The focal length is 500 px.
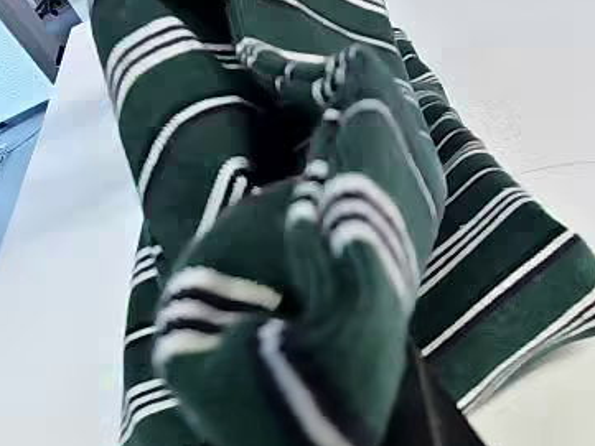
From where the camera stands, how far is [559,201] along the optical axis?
19.9 centimetres

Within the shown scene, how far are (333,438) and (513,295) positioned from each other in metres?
0.099

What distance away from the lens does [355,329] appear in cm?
6.4

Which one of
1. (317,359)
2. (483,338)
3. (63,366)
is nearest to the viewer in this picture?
(317,359)

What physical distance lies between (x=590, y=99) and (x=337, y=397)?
0.740ft

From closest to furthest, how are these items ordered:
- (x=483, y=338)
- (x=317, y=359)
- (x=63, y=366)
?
(x=317, y=359) → (x=483, y=338) → (x=63, y=366)

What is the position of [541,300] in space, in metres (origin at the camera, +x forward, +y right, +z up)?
(0.139, 0.072, -0.023)

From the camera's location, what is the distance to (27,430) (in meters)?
0.254

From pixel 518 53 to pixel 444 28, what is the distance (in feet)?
0.209

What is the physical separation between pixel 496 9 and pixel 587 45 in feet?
0.250

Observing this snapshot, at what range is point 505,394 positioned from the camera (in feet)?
0.508

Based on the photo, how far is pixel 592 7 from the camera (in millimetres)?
273

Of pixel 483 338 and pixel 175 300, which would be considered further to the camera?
pixel 483 338

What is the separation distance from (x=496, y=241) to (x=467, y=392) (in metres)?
0.047

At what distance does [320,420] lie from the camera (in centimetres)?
6.0

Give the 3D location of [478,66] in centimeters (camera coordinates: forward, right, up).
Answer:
(28.2, 10.3, 8.9)

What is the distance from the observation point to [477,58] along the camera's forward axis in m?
0.287

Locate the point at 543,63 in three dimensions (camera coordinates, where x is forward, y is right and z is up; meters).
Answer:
(0.258, 0.129, 0.084)

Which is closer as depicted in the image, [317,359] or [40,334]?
[317,359]

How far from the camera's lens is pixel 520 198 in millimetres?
156

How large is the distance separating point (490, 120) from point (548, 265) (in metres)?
0.129

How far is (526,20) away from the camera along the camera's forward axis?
29.1cm

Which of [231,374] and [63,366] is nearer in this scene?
[231,374]
